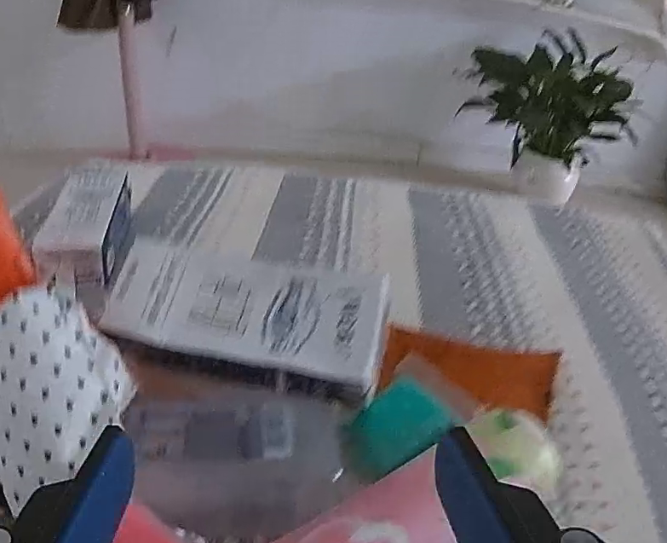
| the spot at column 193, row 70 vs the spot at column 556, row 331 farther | the spot at column 193, row 70 |
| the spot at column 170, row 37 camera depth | 1.54 meters |
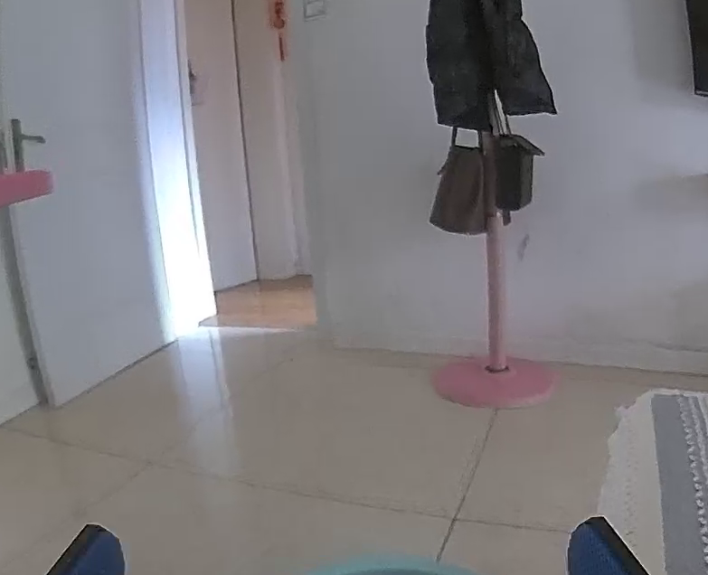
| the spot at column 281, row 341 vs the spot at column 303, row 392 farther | the spot at column 281, row 341 |
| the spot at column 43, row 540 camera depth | 1.00 meters |
